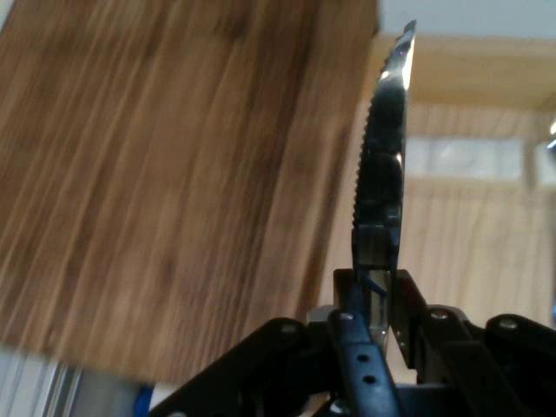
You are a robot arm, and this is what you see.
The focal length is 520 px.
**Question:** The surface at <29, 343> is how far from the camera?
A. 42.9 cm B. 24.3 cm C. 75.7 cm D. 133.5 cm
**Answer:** A

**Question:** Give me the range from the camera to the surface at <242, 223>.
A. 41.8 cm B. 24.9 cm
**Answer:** A

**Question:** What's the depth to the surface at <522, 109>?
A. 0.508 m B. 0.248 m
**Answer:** A

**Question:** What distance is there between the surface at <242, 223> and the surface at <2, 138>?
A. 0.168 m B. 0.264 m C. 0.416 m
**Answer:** B

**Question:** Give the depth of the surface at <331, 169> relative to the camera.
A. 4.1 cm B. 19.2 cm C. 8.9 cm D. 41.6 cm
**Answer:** D

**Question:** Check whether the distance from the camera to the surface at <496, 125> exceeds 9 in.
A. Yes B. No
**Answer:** A

